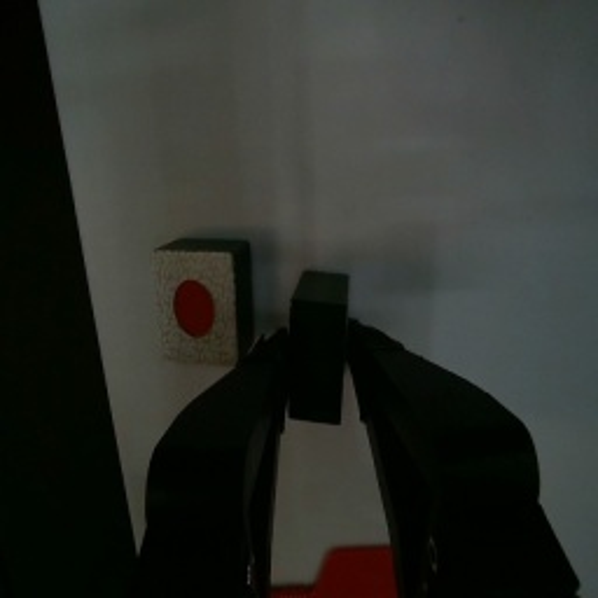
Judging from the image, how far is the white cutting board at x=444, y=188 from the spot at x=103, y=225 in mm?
Approx. 148 mm
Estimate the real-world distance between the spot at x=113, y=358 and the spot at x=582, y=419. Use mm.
Approx. 219 mm
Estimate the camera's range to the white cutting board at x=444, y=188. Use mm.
Approx. 144 mm
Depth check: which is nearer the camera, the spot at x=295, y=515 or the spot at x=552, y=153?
The spot at x=552, y=153
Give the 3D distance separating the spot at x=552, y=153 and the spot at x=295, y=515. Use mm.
Approx. 167 mm
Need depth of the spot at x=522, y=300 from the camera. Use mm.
Approx. 150 mm
